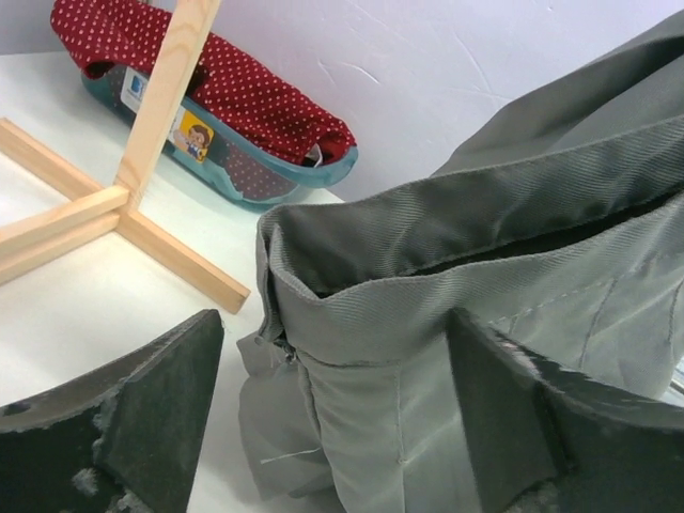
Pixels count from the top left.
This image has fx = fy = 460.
(1) Where along the depth axis is the surface at (339,280), counting from the camera, in centimeters?
Solution: 15.3
(2) is the teal basket @ (231,160) more distant from the lens than the red dotted cloth @ (231,87)
Answer yes or no.
Solution: No
(3) Which is closer: the surface at (264,193), the surface at (11,304)?
Solution: surface at (11,304)
(4) Find the distance between the surface at (223,95) and the camera. Report lengths in centimeters.
Solution: 67.1
